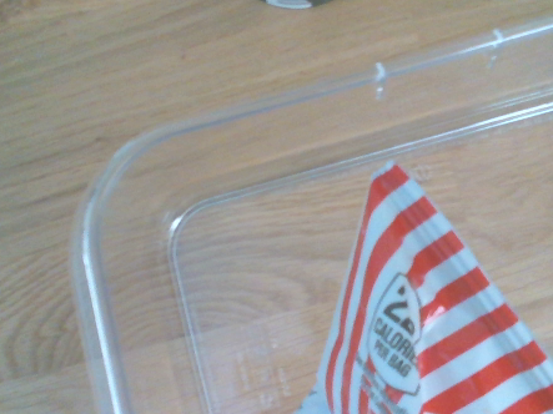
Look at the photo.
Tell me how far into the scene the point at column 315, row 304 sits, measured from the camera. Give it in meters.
0.32 m.
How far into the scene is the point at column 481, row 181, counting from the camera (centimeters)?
33 cm.
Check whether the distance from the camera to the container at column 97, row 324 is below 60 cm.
Yes.
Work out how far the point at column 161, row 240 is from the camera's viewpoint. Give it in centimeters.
33 cm.
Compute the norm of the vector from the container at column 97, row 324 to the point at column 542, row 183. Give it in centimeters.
20 cm.
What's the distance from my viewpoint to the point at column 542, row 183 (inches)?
13 in.
